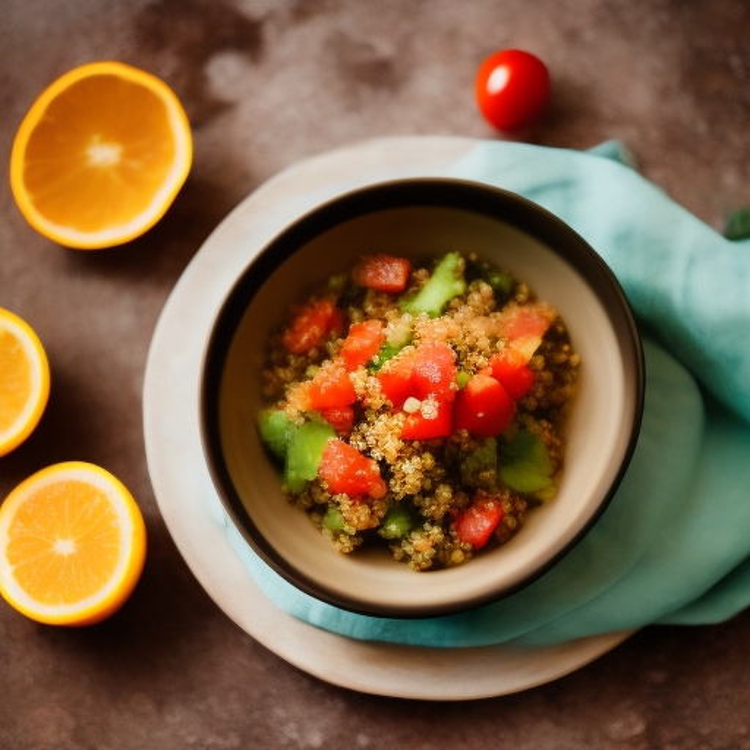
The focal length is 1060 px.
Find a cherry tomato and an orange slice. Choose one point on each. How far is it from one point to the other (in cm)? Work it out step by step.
Cherry tomato: pixel (511, 88), depth ≈ 44.7 cm
Orange slice: pixel (100, 156), depth ≈ 45.5 cm
Difference across the image ≈ 17.7 cm
Depth difference = 45.5 - 44.7 = 0.8 cm
Total distance = sqrt(difference across the image^2 + depth difference^2) = sqrt(17.7^2 + 0.8^2) = 17.7 cm
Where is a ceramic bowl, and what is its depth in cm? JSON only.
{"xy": [421, 236], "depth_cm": 38.6}
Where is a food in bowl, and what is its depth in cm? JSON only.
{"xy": [419, 407], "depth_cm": 35.5}
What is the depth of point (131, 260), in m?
0.466
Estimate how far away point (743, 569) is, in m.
0.419
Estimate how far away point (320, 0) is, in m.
0.478
